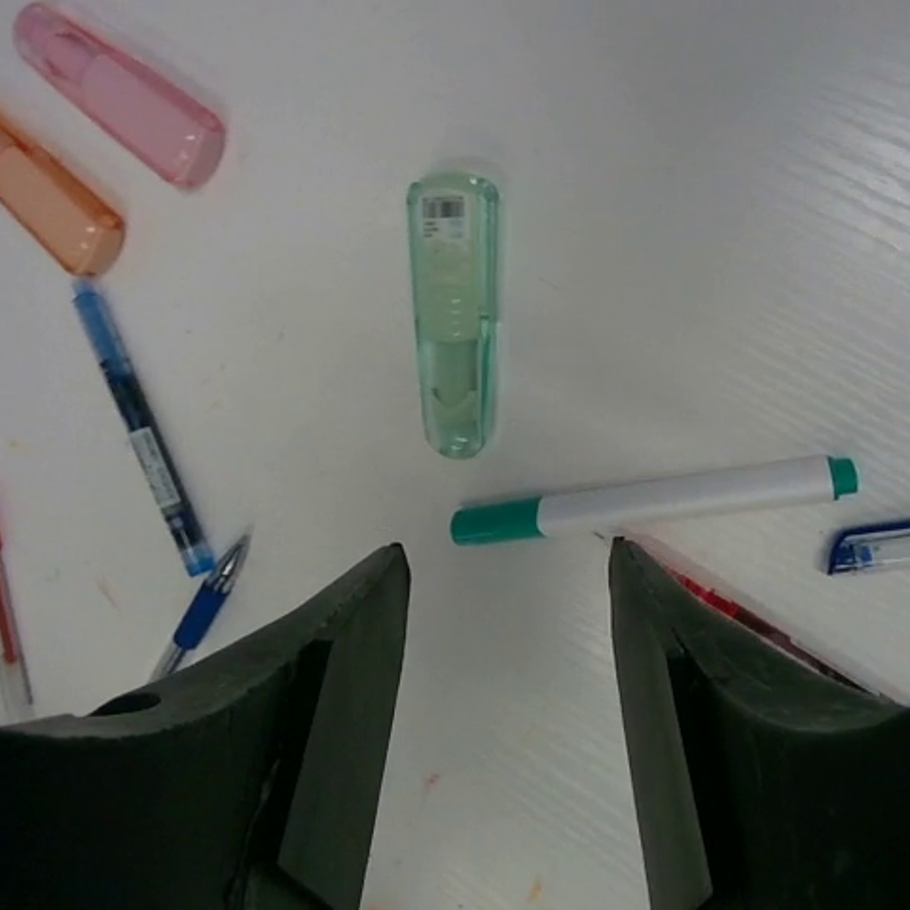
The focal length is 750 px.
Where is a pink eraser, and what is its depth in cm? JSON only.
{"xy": [175, 133], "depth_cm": 23.5}
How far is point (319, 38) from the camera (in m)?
0.230
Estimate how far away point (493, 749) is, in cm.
26.0
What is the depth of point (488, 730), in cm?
25.9
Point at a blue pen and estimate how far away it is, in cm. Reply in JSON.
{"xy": [154, 455], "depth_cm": 26.8}
